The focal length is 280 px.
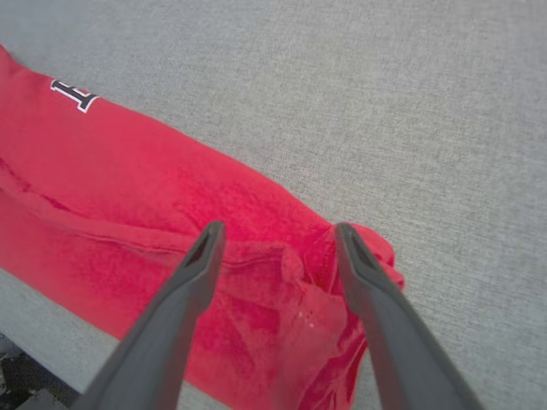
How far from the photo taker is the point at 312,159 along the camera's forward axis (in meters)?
0.169

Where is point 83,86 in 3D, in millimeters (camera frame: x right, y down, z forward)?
(-161, -100, 228)

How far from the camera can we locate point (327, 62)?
19.0cm

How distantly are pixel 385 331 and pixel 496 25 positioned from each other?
0.224 m

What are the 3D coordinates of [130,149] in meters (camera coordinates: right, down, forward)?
(-0.094, -0.036, 0.181)

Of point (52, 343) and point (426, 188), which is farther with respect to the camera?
point (52, 343)

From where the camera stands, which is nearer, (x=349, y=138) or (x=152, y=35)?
(x=349, y=138)

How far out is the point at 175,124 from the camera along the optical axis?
0.196 meters

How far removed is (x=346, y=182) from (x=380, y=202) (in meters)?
0.022

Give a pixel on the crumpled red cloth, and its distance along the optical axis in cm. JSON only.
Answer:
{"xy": [134, 181], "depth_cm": 17.4}

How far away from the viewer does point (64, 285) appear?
0.178 metres

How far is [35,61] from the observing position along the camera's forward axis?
0.841ft

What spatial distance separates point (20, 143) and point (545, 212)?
1.121 feet

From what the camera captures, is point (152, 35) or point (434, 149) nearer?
point (434, 149)

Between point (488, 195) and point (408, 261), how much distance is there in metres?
0.055

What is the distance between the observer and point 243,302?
148 mm

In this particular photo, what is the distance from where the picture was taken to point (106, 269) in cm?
17.2

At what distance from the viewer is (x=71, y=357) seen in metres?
0.178
